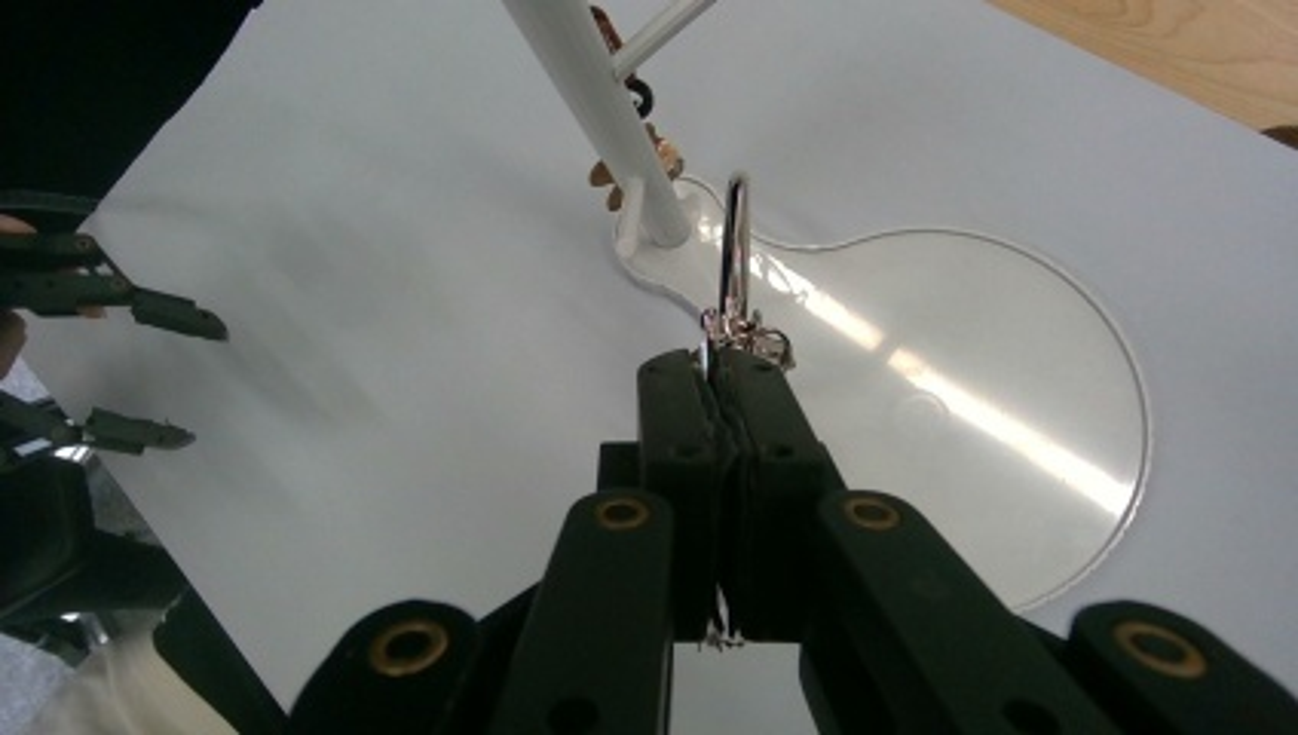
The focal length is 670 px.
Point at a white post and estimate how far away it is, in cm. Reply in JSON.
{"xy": [564, 38], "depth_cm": 18.4}
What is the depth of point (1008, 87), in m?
0.312
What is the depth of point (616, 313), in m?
0.341
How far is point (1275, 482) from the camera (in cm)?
25.7
